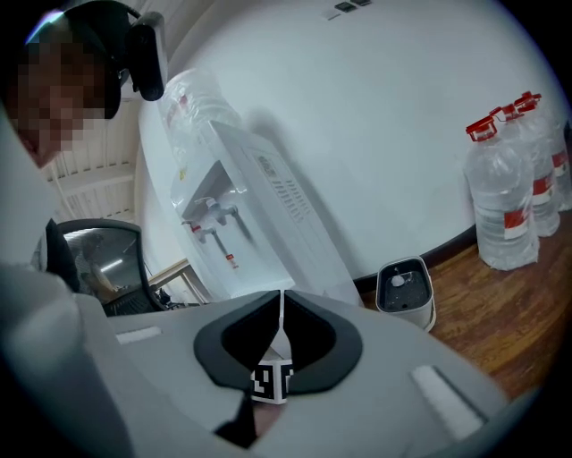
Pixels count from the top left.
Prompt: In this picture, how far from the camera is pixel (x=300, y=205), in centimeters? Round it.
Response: 39cm

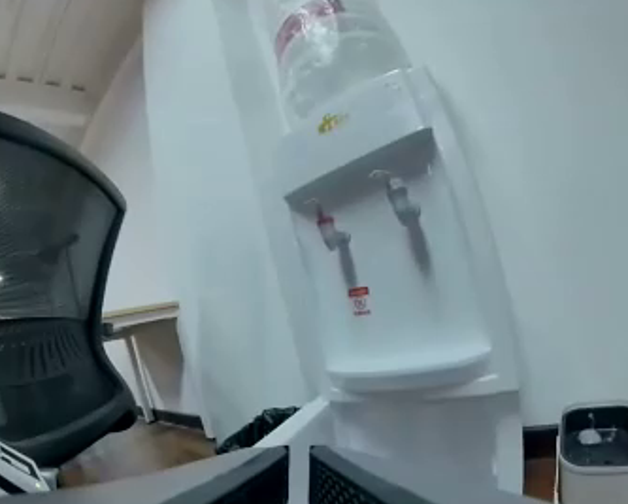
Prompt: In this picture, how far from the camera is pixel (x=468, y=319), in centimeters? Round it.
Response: 33cm

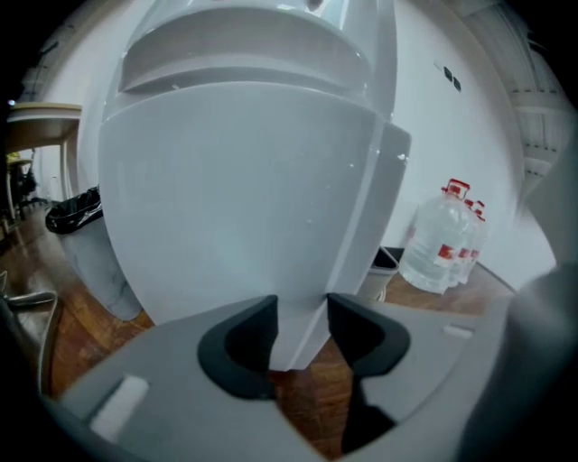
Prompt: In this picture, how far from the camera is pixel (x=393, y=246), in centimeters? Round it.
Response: 65cm

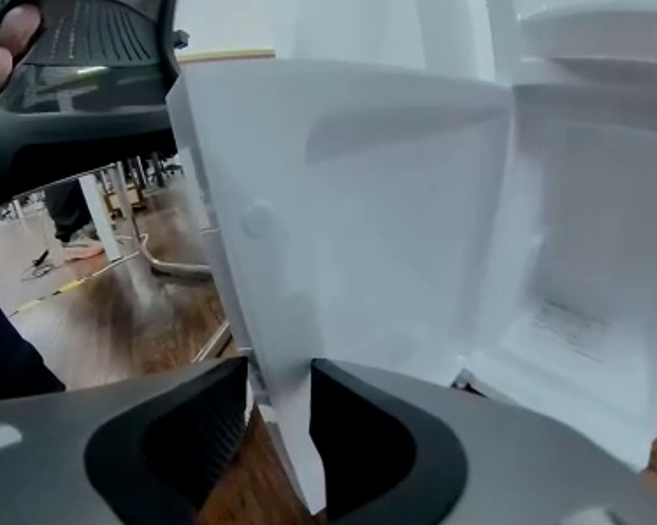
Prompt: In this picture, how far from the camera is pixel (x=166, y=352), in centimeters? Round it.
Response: 45cm

